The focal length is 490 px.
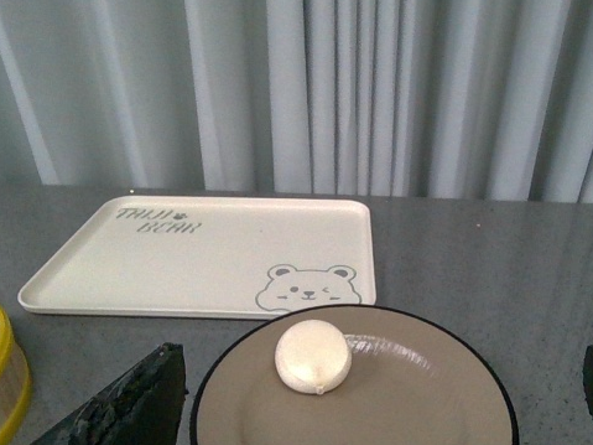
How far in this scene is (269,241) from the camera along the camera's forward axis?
2.096 feet

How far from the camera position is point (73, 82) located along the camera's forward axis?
2.502 ft

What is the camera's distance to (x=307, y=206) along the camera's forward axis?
720 mm

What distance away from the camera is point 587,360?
0.311 feet

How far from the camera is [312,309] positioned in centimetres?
43.4

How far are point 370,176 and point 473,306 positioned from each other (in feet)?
0.971

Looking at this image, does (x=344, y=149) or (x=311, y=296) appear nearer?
(x=311, y=296)

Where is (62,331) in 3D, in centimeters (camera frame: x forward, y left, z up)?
(49.3, 22.8, -10.7)

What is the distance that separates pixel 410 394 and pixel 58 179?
662mm

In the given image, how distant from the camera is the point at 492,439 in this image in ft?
1.023

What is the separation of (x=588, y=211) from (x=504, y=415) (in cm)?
48.8

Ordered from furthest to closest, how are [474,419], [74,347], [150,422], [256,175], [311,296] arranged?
[256,175] → [311,296] → [74,347] → [474,419] → [150,422]

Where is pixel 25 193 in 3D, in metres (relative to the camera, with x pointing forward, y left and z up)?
(0.815, 0.429, 0.044)

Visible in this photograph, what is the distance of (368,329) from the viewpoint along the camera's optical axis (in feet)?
1.388

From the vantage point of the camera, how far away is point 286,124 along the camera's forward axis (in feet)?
2.346

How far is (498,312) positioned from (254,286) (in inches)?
10.25

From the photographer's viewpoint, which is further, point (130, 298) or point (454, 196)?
point (454, 196)

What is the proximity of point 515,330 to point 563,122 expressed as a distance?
367 mm

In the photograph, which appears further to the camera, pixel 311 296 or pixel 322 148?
pixel 322 148

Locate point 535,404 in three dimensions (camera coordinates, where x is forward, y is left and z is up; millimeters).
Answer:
(377, -193, -147)

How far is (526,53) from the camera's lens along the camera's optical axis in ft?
2.066

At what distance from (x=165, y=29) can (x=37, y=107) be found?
0.727ft

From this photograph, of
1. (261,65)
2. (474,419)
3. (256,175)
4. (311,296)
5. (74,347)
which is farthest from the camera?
(256,175)
